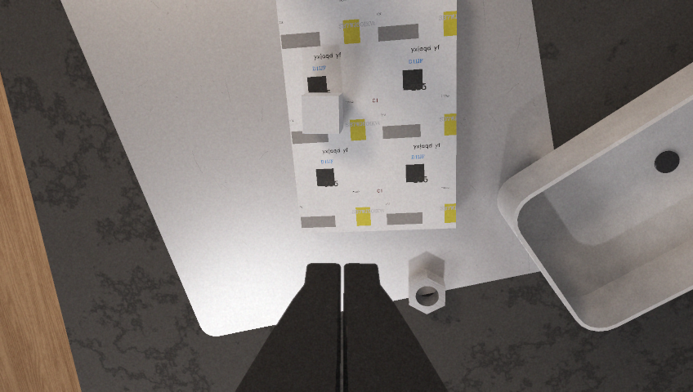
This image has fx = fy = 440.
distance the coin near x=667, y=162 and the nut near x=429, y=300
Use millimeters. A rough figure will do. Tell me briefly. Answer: Close to 271 mm.
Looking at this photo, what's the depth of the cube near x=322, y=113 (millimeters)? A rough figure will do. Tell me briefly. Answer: About 382 mm from the camera.
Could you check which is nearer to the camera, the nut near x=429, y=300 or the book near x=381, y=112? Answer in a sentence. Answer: That would be the book.
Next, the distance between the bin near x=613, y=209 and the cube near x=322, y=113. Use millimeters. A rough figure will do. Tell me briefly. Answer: Around 310 mm.
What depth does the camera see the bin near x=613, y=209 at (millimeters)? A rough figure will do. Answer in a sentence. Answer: It's about 441 mm away.
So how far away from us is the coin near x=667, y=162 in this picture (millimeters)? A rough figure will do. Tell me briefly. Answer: About 421 mm.
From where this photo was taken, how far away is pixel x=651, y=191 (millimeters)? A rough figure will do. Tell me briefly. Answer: Roughly 433 mm from the viewpoint.
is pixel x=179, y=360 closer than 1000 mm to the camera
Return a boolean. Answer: True
